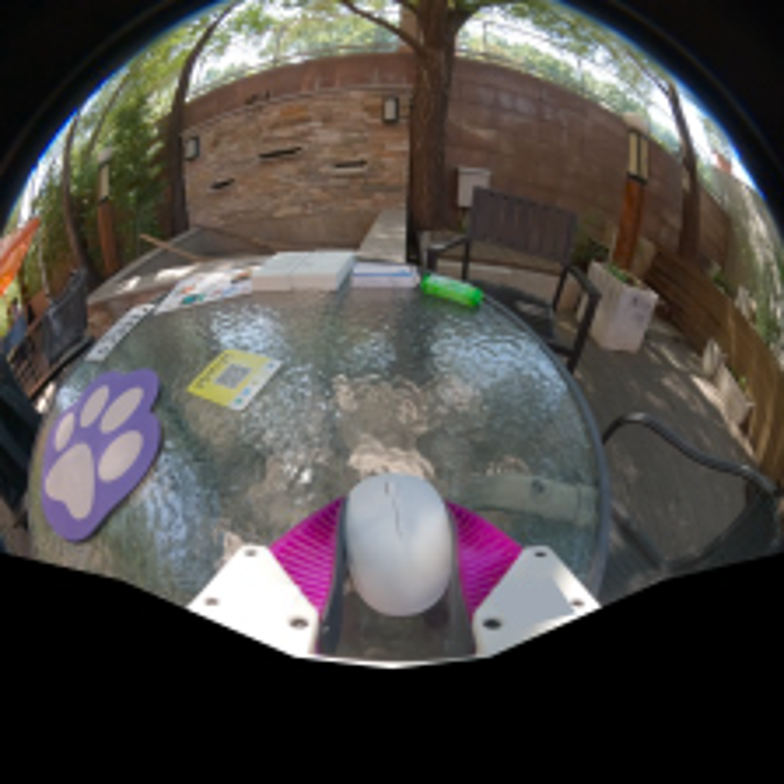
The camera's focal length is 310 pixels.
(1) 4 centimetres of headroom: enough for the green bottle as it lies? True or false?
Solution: True
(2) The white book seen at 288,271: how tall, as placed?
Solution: 3.0 centimetres
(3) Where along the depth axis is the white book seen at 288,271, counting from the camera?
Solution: 45.3 centimetres
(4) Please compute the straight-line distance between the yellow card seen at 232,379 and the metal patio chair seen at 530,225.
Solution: 131.3 centimetres
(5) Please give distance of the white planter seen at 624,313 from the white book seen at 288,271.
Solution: 207.7 centimetres
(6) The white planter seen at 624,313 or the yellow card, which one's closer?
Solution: The yellow card
